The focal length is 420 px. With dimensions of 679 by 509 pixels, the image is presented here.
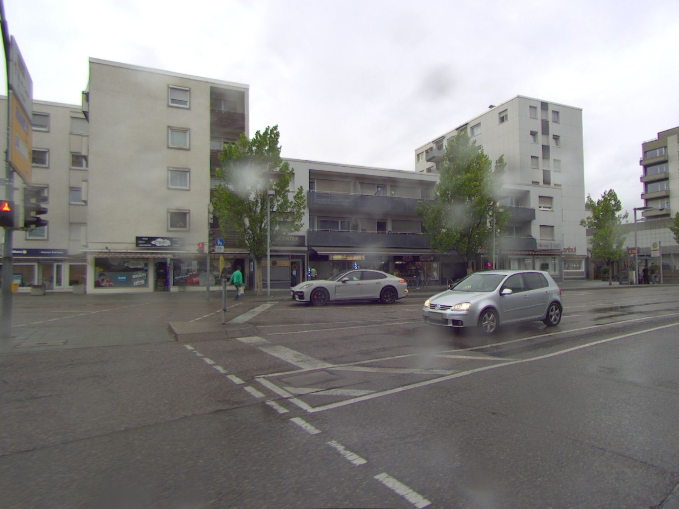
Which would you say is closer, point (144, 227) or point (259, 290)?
point (259, 290)

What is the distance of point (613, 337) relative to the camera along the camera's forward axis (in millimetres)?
8600

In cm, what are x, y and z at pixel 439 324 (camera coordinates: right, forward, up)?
(238, 982, -159)

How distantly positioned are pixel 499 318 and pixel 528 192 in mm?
33343

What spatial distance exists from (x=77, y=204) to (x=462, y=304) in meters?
35.0

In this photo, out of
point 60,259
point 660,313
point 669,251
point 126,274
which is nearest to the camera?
point 660,313

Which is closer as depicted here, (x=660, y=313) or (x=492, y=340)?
(x=492, y=340)

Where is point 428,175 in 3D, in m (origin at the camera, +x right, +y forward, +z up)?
(7.57, 34.96, 6.40)

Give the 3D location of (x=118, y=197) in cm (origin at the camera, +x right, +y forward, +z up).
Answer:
(-1430, 2771, 355)

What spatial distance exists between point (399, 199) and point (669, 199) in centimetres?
6401

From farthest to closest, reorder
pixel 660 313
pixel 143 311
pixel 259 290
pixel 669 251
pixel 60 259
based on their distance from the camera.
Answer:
pixel 669 251, pixel 60 259, pixel 259 290, pixel 143 311, pixel 660 313

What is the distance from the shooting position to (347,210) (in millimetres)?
33037

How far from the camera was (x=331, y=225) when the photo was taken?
109ft

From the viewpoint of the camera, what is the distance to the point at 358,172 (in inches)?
1299

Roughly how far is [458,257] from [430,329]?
28483mm

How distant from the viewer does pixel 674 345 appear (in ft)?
25.0

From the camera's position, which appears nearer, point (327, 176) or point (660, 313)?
point (660, 313)

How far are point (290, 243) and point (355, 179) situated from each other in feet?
23.6

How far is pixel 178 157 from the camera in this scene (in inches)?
1147

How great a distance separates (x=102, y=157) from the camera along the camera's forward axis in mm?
27449

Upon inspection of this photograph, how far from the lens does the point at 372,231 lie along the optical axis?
3230 cm

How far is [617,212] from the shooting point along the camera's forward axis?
1417 inches

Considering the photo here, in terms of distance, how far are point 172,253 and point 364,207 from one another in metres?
14.3
